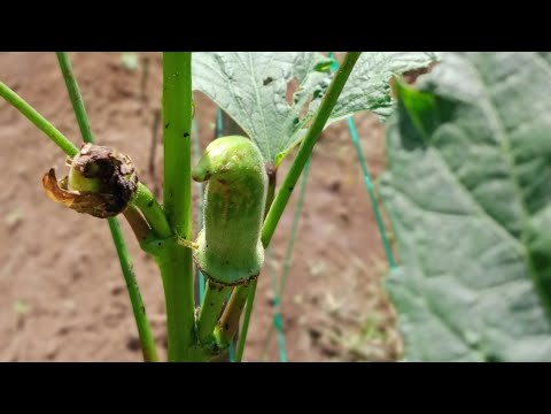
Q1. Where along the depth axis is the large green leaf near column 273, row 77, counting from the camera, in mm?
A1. 580 millimeters.

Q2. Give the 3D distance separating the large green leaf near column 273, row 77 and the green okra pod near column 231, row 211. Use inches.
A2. 6.9 inches.

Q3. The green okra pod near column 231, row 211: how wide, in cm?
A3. 2.4 centimeters.

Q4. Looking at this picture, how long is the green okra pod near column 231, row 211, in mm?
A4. 59 millimeters.

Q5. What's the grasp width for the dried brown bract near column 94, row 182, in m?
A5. 0.028 meters.

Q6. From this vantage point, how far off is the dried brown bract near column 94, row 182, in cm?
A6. 39.9 centimeters.

